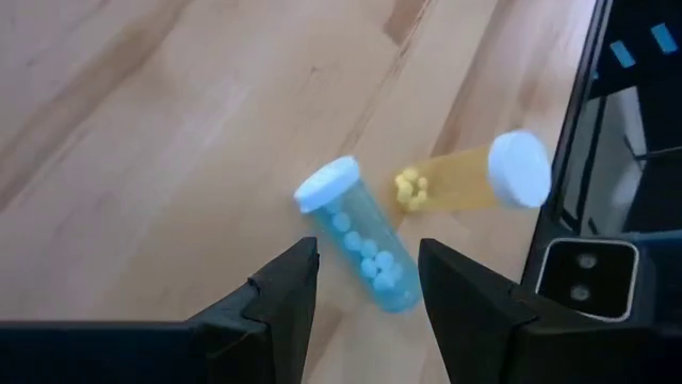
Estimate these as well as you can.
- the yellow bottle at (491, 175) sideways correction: Right 4 cm
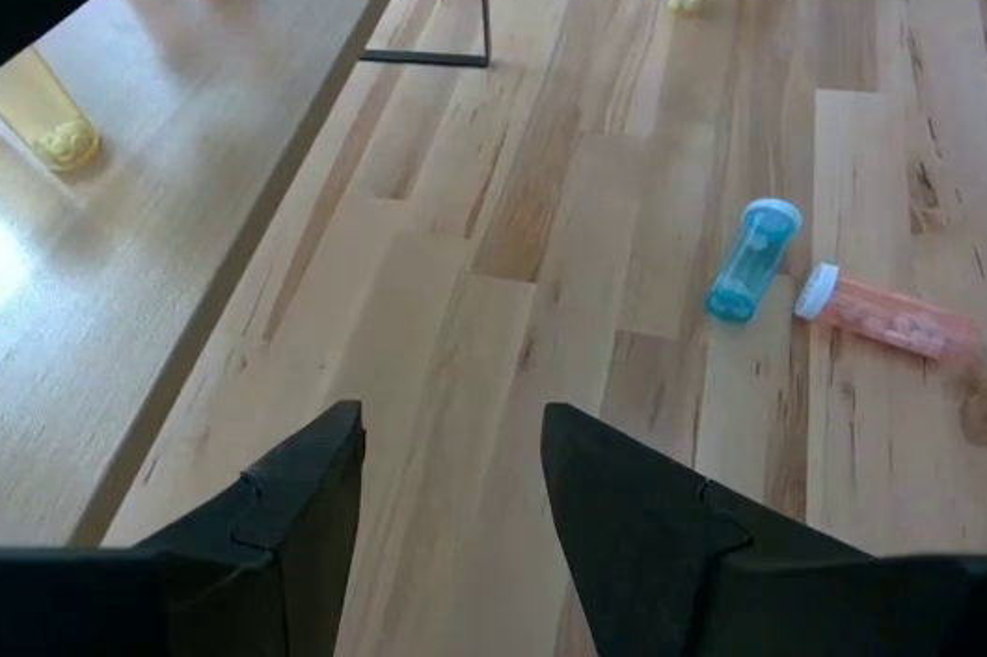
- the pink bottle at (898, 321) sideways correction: Right 21 cm
